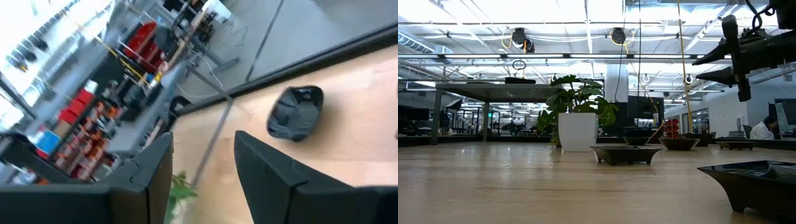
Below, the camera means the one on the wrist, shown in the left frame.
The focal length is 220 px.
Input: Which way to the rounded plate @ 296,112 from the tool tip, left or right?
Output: right
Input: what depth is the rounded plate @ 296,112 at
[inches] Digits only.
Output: 11.9
